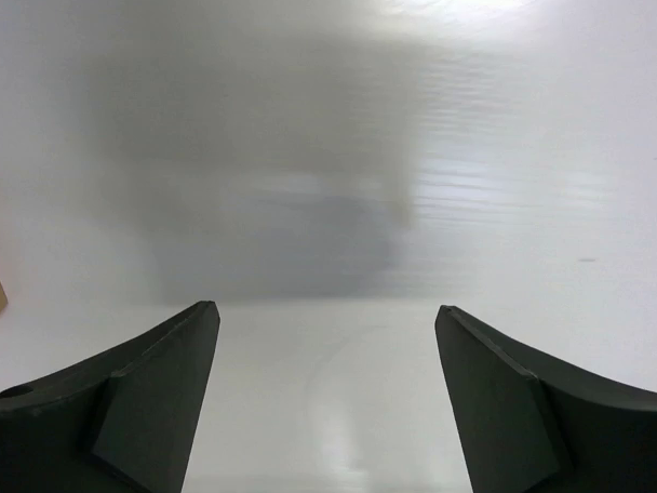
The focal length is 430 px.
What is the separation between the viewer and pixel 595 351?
0.220m

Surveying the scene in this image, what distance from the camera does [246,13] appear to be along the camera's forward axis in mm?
123

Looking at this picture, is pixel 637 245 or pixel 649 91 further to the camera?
pixel 637 245

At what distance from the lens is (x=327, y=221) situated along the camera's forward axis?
0.544 feet

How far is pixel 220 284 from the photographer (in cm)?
18.2

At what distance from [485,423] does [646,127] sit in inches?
4.81

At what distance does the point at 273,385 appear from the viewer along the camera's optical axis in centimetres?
22.4

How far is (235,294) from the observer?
18.6 cm

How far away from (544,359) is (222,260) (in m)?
0.124

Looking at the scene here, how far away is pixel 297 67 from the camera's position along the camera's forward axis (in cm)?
13.2

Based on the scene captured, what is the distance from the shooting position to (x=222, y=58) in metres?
0.130

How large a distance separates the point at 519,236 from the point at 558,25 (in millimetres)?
78

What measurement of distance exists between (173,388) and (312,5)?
4.42 inches

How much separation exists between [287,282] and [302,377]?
65 mm

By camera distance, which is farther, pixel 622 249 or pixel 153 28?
pixel 622 249

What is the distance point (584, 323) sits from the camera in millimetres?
207

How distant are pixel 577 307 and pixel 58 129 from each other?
0.744 feet

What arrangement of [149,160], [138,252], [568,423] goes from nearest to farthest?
[568,423] → [149,160] → [138,252]

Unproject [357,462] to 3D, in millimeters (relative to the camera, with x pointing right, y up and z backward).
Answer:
(19, -141, -275)

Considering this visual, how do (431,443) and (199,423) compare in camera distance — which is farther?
(431,443)

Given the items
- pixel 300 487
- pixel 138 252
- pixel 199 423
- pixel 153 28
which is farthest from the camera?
pixel 300 487

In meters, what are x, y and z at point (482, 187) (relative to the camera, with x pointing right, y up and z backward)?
(0.058, 0.022, -0.160)

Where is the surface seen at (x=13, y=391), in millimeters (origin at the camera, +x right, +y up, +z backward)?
(-56, -26, -75)
